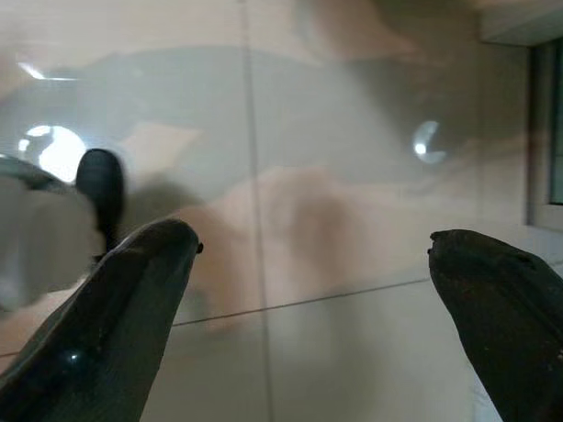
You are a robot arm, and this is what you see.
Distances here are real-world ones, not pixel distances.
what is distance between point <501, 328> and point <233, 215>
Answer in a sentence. Measured in 3D, the distance from point <501, 328> to point <233, 215> is 57.2 centimetres.
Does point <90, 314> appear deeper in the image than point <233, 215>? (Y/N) N.
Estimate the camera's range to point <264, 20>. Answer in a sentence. The image puts point <264, 20> at a depth of 61.6 centimetres.
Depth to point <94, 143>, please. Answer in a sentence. Point <94, 143> lies at roughly 55.9 centimetres from the camera.
